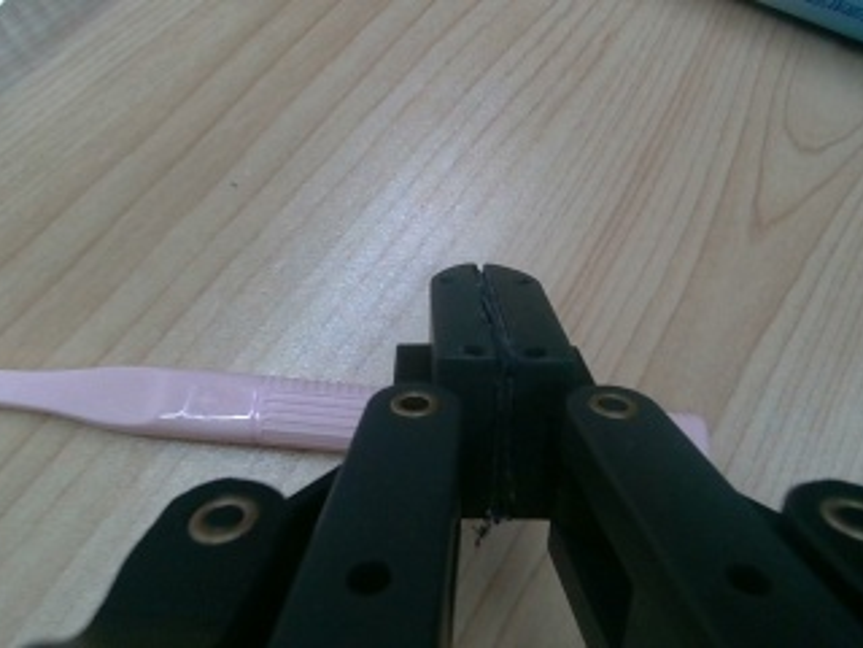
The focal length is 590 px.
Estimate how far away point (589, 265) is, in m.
0.132
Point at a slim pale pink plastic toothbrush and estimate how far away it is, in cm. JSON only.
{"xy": [144, 403], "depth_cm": 11.3}
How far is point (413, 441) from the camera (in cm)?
6.8
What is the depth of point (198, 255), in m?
0.126
